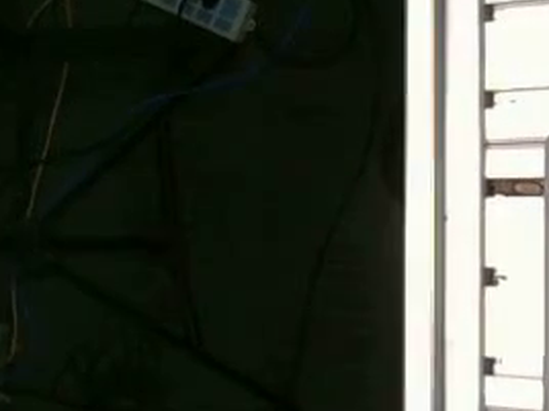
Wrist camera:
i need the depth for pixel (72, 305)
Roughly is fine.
The camera is 154 centimetres from pixel (72, 305).
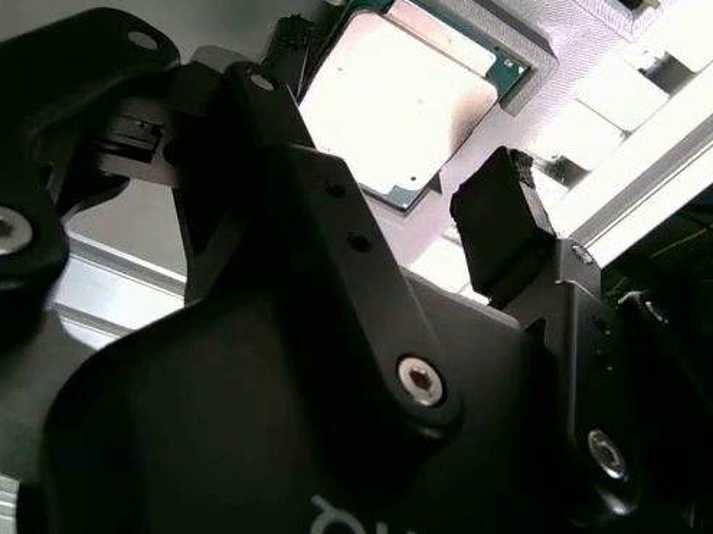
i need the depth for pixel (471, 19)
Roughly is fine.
The camera is 13 centimetres from pixel (471, 19).
